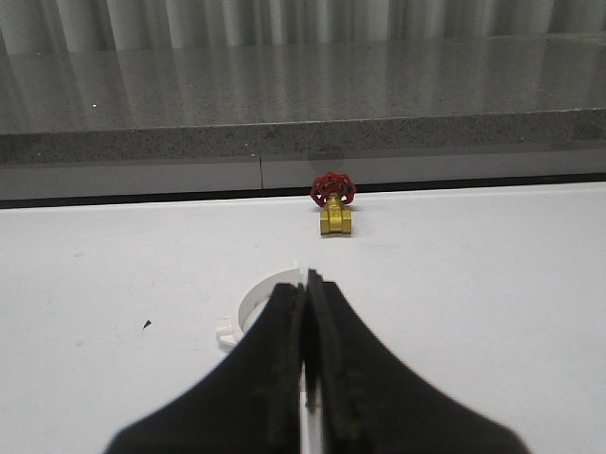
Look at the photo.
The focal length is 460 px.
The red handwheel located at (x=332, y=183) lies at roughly 20.9 inches from the camera.
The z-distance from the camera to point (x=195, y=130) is 21.7 inches.
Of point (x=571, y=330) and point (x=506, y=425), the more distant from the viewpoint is point (x=571, y=330).
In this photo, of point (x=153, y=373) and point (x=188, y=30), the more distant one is point (x=188, y=30).
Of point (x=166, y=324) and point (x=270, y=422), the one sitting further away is point (x=166, y=324).
